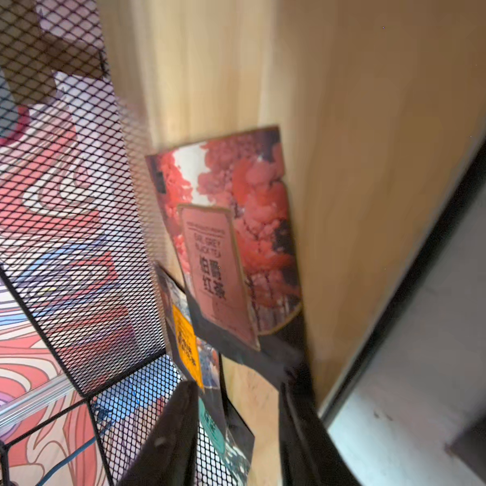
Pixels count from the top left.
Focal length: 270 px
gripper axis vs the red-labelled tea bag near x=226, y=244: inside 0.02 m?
no
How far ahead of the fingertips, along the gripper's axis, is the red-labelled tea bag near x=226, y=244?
roughly 0.028 m
